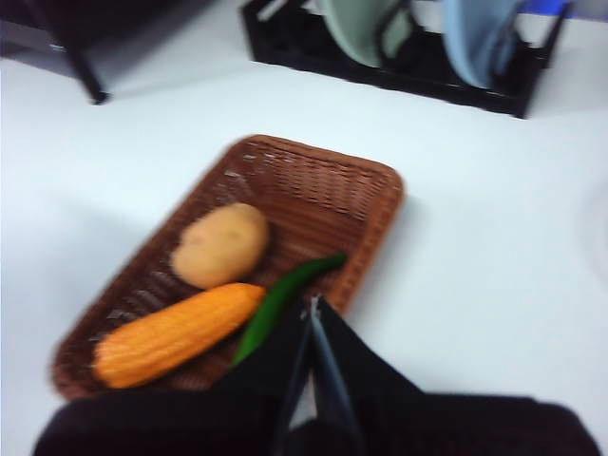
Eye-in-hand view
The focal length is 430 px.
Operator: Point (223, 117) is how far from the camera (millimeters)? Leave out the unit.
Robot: 593
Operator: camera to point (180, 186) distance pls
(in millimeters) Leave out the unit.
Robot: 520
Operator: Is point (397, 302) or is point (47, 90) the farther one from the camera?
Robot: point (47, 90)
